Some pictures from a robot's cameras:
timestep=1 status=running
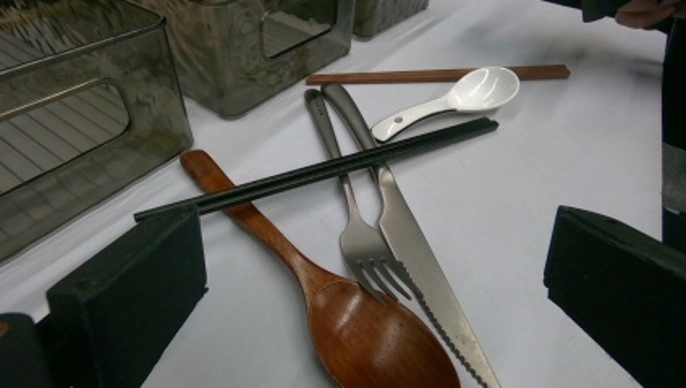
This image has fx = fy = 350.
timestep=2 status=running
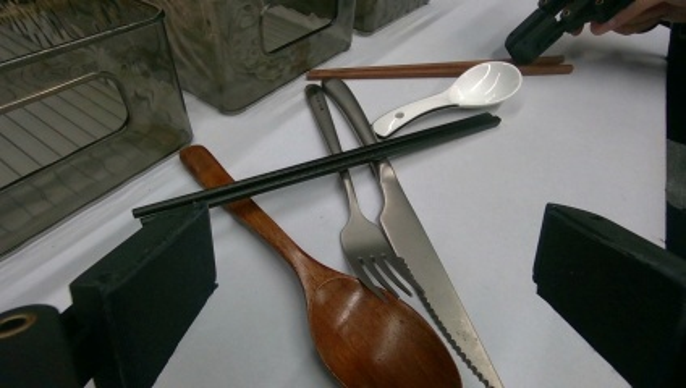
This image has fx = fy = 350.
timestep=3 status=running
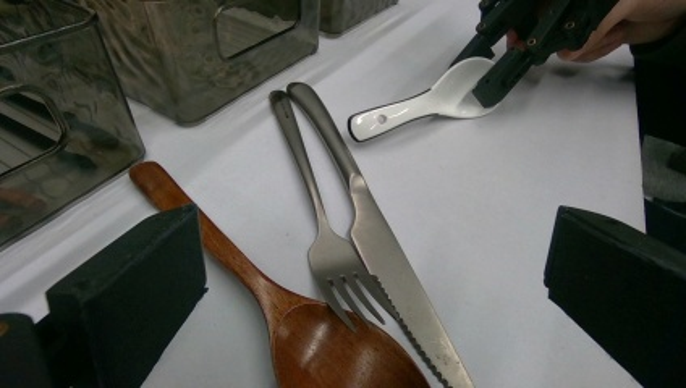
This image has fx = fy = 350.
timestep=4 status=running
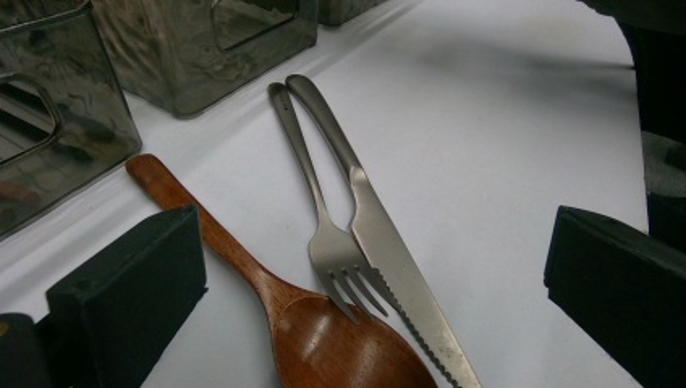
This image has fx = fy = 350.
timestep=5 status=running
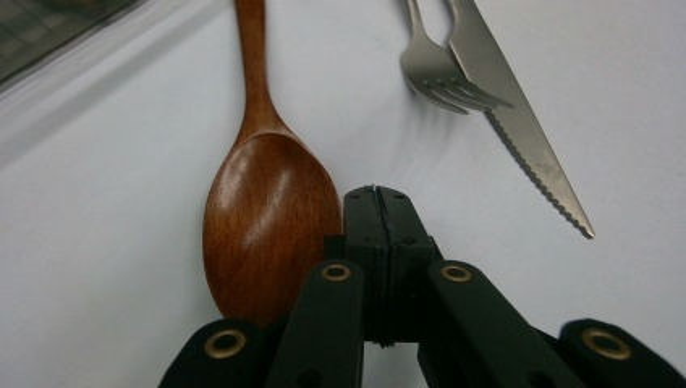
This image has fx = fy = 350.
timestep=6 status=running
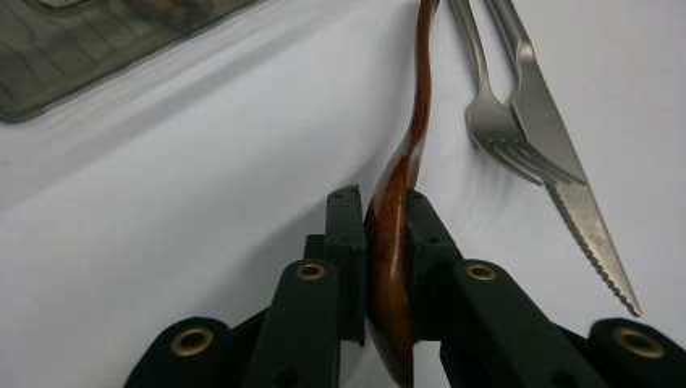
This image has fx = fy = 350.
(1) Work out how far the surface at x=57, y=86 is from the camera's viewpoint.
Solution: 130 mm
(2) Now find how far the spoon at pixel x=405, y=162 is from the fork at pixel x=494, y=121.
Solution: 75 mm
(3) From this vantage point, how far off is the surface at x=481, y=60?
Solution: 163 mm
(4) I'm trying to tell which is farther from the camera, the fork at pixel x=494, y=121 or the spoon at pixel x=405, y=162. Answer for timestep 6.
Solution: The fork
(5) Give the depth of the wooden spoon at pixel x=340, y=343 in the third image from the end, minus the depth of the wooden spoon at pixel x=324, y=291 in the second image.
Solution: -21 mm
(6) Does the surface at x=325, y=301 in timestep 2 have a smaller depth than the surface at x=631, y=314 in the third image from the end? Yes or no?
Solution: No
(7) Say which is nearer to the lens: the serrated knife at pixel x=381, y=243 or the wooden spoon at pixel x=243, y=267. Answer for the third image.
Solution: The wooden spoon
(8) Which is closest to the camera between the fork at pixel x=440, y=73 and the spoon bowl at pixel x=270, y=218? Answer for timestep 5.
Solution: The spoon bowl
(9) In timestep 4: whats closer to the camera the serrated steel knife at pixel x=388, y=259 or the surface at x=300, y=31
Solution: The serrated steel knife at pixel x=388, y=259
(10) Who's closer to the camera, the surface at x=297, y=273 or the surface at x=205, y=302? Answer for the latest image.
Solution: The surface at x=297, y=273
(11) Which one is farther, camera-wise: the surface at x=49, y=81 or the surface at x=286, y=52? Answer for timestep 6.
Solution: The surface at x=286, y=52
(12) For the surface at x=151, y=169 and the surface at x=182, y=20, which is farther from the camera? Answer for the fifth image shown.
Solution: The surface at x=182, y=20
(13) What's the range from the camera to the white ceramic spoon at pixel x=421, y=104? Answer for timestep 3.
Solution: 242 mm
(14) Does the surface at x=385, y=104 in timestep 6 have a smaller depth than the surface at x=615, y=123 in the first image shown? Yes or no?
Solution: Yes
